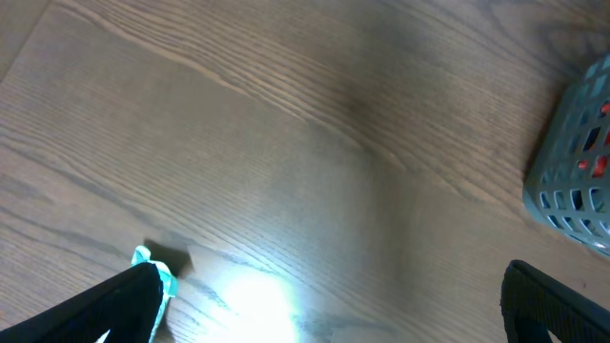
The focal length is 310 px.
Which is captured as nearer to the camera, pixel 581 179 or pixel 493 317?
pixel 581 179

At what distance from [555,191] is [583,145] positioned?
0.171ft

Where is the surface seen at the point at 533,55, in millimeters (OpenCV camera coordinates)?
(301, -155, 407)

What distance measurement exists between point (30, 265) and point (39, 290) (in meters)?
0.03

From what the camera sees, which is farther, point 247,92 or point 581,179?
point 247,92

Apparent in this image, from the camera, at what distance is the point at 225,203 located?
1.249 ft

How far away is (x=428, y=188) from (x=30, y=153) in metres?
0.50

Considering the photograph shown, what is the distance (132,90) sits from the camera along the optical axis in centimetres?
39.4

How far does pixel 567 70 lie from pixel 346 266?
15.30 inches

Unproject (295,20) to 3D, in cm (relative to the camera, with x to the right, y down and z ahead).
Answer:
(-1.5, -20.1, 40.7)

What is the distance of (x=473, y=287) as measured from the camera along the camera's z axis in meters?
0.37

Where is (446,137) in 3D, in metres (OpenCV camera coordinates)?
(0.178, -0.044, 0.394)

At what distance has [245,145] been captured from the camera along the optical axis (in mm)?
389

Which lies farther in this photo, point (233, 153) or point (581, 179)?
point (233, 153)

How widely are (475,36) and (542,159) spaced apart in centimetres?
18.1

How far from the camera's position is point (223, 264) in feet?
1.22

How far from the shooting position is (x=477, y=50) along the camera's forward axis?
1.334ft

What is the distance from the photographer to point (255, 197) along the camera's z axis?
1.253 ft

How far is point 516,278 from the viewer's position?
8.8 centimetres

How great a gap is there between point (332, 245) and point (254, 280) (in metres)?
0.10

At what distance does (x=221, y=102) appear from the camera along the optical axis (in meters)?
0.39
